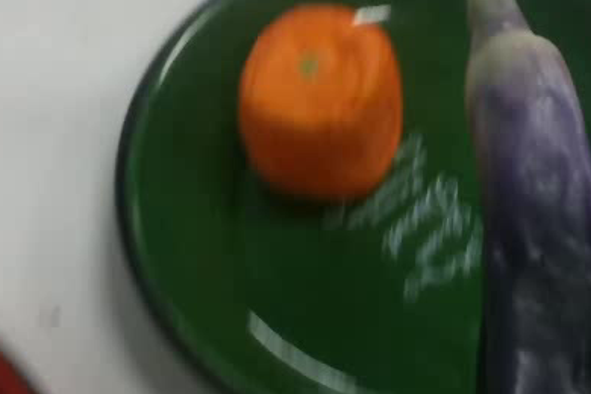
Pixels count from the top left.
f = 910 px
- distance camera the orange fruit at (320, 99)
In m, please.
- Maybe 0.325 metres.
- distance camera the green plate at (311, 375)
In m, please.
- Maybe 0.338 metres.
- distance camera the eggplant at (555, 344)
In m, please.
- Maybe 0.164 metres.
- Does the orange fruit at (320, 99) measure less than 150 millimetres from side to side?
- Yes.
